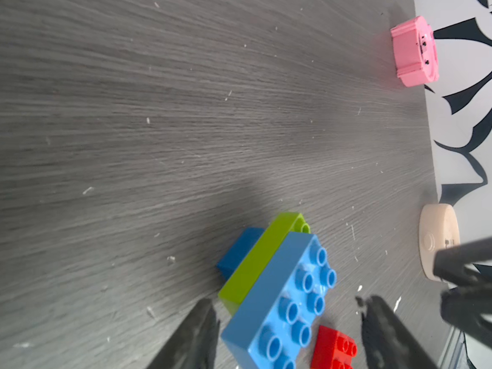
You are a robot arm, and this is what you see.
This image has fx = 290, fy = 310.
- compared to the lime green brick near 290,222, is the top blue brick near 267,333 farther from or closer to the camera?
= closer
- To reach the lime green brick near 290,222 in this image, which way should the top blue brick near 267,333 go vertically?
= up
